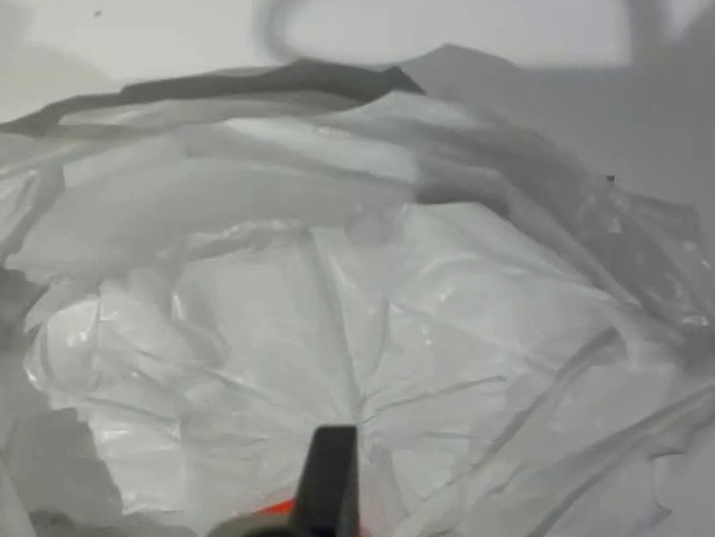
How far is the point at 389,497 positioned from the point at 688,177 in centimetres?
18.2

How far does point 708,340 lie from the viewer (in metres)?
0.309

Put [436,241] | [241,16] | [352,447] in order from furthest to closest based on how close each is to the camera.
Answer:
[436,241], [241,16], [352,447]

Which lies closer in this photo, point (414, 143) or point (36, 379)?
point (414, 143)

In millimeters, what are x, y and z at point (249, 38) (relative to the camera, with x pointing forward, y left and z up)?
(296, 34, 73)

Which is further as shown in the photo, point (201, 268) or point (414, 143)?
point (201, 268)

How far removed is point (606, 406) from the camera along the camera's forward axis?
1.176 feet

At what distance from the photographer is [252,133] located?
30.5 centimetres

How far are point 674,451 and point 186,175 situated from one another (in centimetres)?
24.2

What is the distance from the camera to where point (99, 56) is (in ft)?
0.978

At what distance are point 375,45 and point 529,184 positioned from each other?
7.0 cm

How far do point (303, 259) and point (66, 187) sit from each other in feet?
0.286

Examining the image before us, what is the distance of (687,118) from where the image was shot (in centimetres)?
31.4

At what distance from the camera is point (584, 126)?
315 mm

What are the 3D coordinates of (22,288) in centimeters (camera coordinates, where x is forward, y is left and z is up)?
(33.5, 12.0, -0.8)

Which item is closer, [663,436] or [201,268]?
[201,268]

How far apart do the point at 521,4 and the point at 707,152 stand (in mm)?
91

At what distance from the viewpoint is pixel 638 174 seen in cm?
32.6

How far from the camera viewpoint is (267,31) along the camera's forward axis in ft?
0.968

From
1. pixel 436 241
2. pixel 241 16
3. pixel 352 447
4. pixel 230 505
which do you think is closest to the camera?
pixel 352 447

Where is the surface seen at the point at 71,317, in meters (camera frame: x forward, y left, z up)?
(0.345, 0.106, -0.019)

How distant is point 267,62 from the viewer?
300 millimetres

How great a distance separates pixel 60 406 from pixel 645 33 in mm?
261
